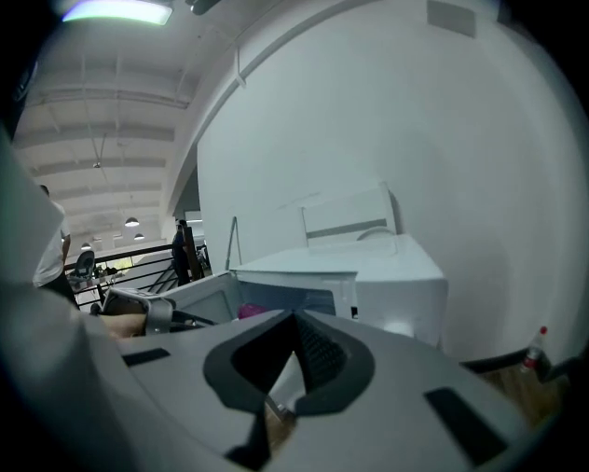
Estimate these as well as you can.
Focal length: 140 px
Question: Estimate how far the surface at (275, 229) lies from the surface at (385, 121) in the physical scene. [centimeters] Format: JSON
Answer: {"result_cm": 66.5}

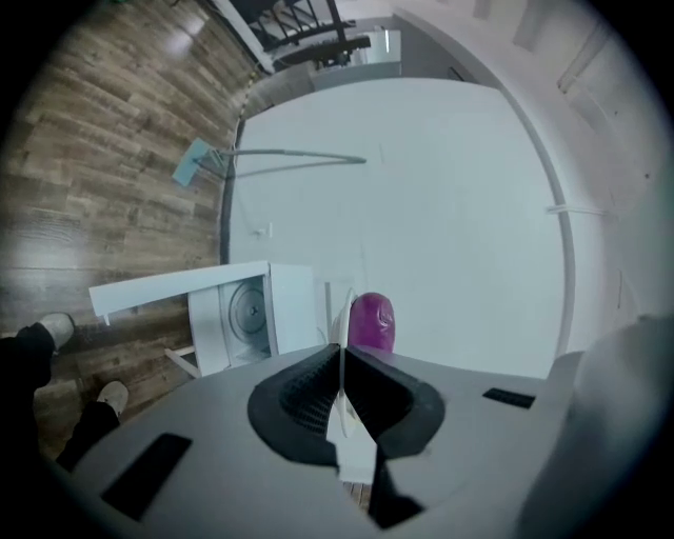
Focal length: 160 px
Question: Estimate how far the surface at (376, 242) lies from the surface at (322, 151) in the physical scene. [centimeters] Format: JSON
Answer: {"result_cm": 57.1}

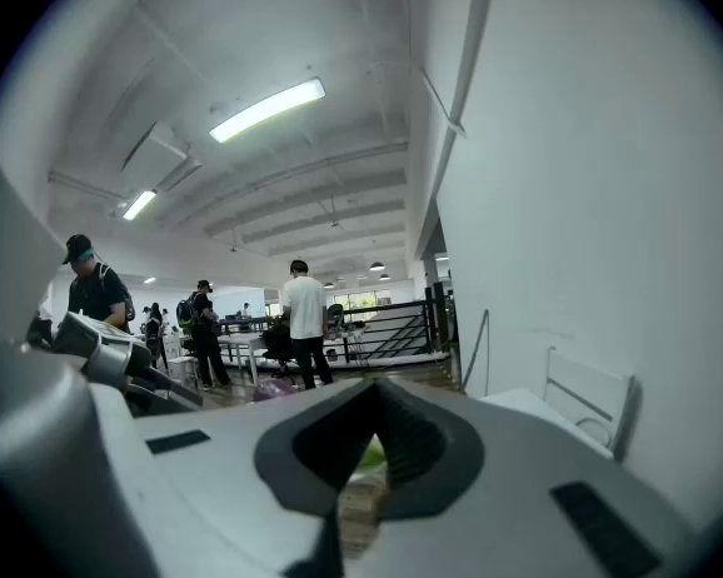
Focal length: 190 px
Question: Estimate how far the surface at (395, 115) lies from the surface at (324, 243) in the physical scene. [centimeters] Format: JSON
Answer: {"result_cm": 367.4}

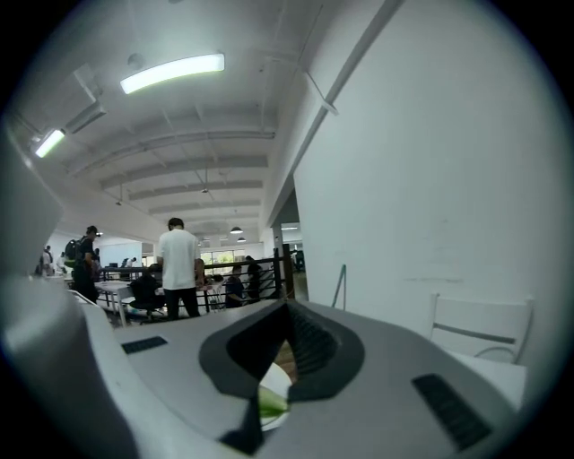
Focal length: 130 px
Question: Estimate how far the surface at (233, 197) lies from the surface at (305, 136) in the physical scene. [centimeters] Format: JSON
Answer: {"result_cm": 432.0}

